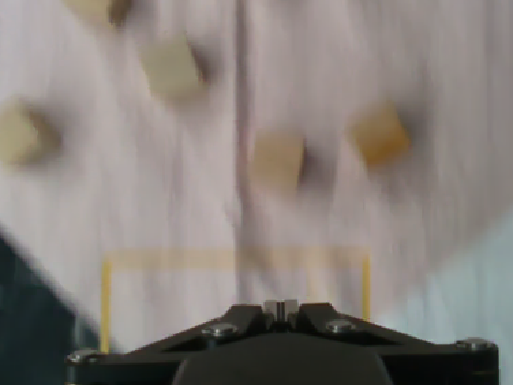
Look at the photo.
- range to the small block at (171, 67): 37 centimetres
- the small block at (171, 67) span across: 3 centimetres
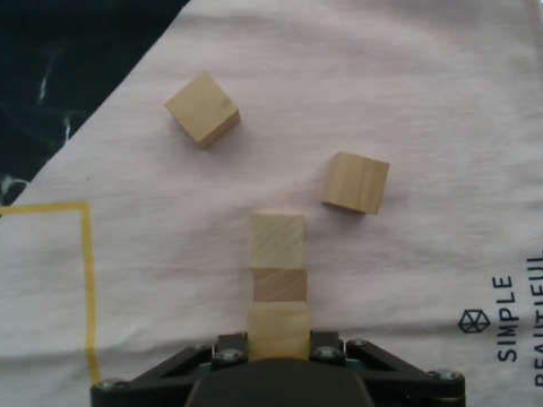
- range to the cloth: 31 centimetres
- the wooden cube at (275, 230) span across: 3 centimetres
